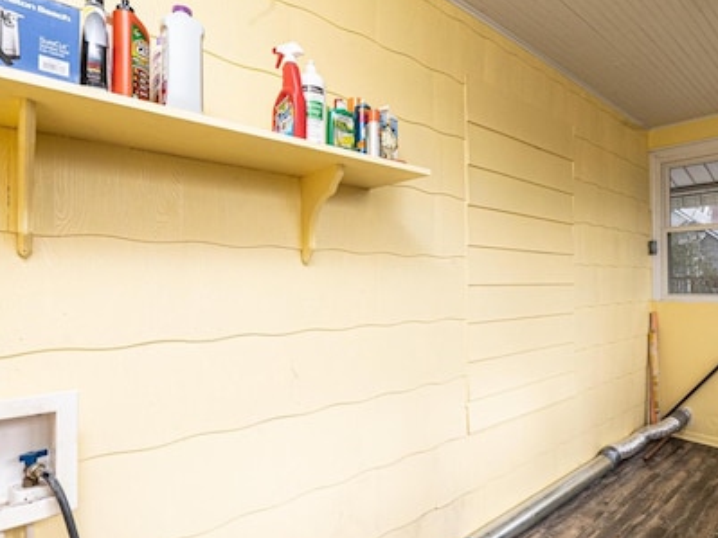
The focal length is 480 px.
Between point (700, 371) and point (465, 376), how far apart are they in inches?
99.5

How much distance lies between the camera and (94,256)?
1213mm

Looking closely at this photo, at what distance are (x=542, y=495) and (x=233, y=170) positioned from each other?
7.30 feet

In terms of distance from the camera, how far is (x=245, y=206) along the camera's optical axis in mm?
1462

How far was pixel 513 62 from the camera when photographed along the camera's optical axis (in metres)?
2.46

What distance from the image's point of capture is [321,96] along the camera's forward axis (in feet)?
4.53

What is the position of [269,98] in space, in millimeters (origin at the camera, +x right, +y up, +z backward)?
(-267, 522, -1502)

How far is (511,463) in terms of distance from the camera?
2353 mm

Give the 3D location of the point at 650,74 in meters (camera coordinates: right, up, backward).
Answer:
(1.81, 1.20, -2.81)

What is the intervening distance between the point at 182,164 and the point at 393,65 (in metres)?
0.95

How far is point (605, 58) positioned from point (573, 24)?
1.58 ft

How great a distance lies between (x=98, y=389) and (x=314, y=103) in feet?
3.02

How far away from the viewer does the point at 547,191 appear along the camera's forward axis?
2648mm

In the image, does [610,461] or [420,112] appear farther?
[610,461]

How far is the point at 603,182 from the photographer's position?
10.5ft

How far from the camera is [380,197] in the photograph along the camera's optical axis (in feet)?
5.89

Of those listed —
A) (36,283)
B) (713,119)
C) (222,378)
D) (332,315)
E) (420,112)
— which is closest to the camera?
(36,283)

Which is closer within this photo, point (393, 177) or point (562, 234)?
point (393, 177)

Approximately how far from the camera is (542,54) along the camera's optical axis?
2.63 m

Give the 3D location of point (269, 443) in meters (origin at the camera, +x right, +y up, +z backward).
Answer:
(-0.27, -0.54, -1.48)

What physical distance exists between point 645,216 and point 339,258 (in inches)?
123

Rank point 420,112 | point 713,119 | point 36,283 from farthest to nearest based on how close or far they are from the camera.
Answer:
point 713,119 → point 420,112 → point 36,283

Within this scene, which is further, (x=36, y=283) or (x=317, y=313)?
(x=317, y=313)
